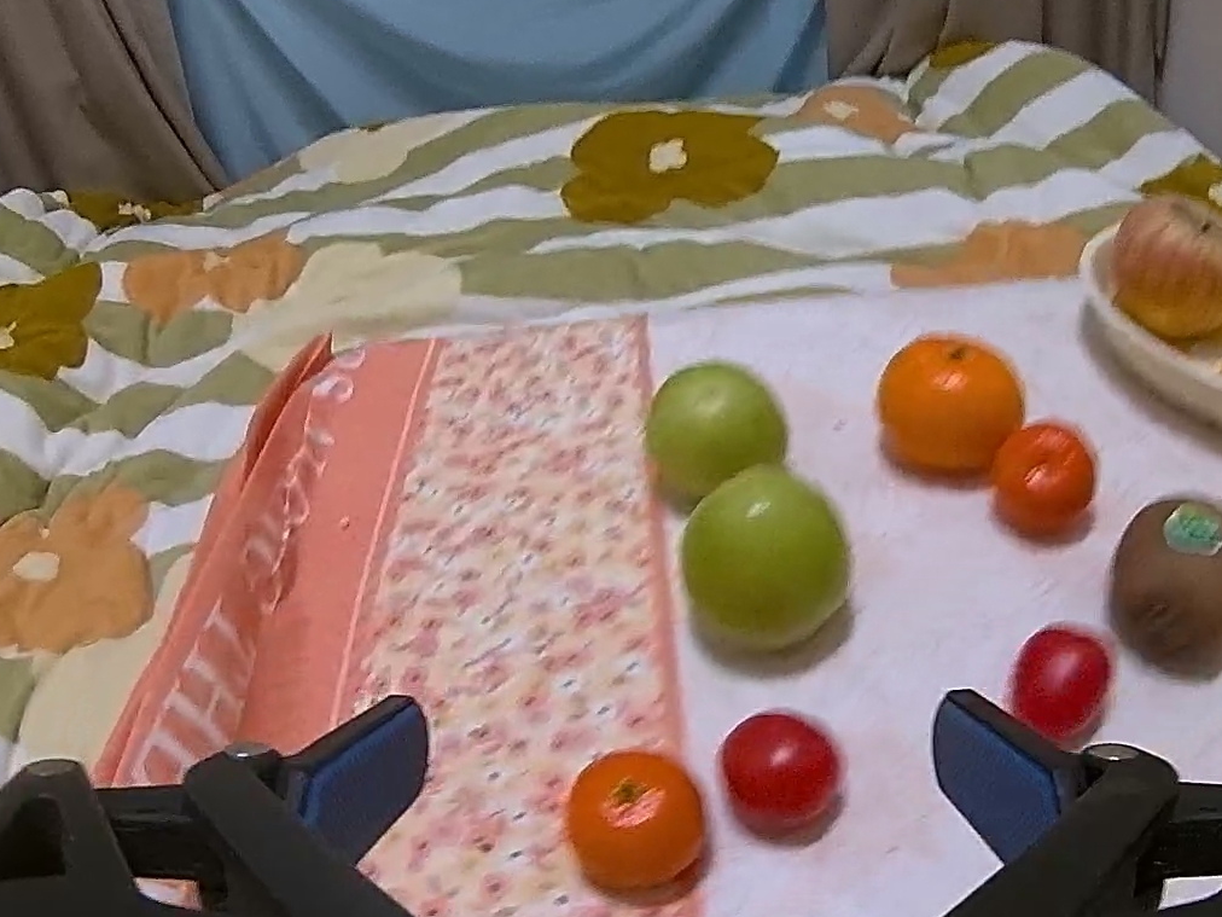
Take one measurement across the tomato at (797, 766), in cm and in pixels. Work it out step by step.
True size: about 3.2 cm
Edge pixels: (727, 803), (837, 747)
Size in the image = sqrt((837 - 727)^2 + (803 - 747)^2) = 123 px
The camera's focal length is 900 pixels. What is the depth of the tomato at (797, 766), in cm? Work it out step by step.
Depth = focal length * true size / size in the image = 900 * 3.2 / 123 = 23.4 cm
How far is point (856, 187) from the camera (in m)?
0.92
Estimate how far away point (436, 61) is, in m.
1.42
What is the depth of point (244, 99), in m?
1.40
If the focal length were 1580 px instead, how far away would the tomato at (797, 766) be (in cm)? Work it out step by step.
Depth = focal length * true size / size in the image = 1580 * 3.2 / 123 = 41.1 cm
